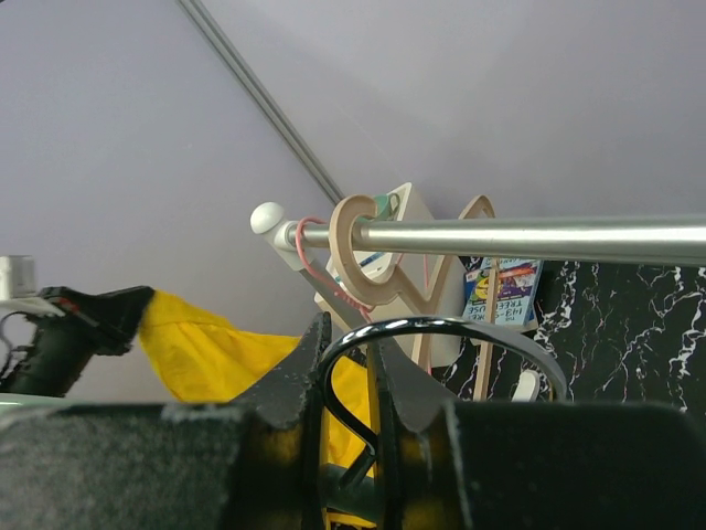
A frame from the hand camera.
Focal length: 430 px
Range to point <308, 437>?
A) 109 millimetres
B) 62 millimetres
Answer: B)
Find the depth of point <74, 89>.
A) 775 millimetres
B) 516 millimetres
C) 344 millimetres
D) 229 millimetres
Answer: A)
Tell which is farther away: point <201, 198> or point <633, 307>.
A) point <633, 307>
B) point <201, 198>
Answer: B)
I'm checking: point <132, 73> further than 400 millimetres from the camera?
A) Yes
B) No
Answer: A)
